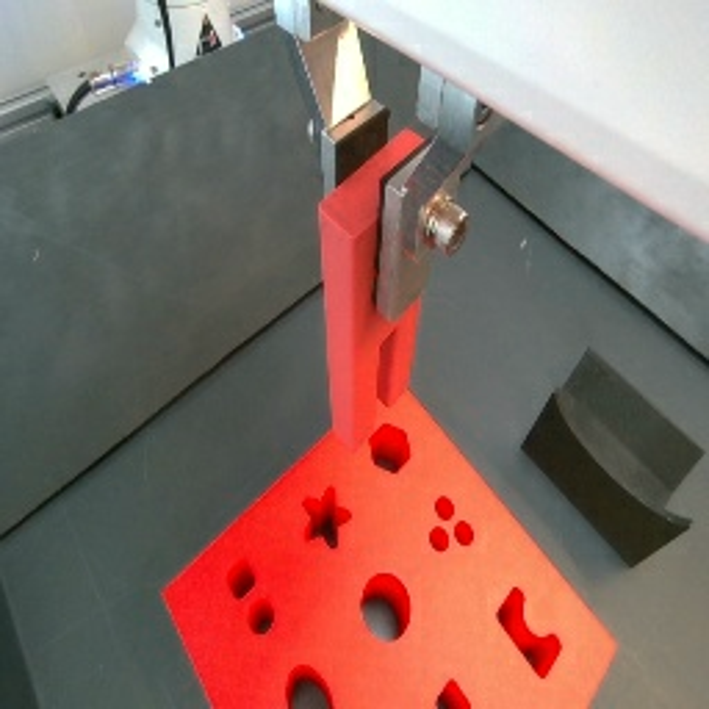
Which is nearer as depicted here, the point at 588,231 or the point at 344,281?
the point at 344,281

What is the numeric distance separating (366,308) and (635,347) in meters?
0.477

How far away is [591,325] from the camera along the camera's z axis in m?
0.508

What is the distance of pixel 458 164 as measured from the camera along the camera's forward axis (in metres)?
0.106

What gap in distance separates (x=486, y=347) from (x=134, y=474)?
372mm

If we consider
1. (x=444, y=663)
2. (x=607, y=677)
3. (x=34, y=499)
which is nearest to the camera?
(x=444, y=663)

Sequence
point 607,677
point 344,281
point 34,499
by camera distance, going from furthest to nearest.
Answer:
point 34,499, point 607,677, point 344,281

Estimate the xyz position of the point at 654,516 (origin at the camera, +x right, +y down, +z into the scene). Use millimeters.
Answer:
(243, 94, 338)

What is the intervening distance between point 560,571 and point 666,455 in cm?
13.9

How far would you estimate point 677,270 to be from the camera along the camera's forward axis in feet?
1.627

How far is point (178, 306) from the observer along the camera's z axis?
1.371 feet

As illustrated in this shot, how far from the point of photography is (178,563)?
36.2 centimetres

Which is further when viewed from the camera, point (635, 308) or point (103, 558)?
point (635, 308)

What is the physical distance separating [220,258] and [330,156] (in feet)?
1.074

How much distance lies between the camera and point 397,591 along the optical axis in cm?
32.8

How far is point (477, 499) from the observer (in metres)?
0.347

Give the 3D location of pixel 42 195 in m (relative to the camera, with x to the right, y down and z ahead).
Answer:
(-0.252, -0.101, 0.356)

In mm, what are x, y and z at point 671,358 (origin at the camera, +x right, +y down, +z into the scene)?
(372, 1, 491)

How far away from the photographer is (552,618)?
1.016ft

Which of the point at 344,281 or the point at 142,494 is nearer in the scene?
the point at 344,281

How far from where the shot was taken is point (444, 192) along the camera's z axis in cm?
11.0

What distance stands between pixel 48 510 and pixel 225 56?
0.351 m
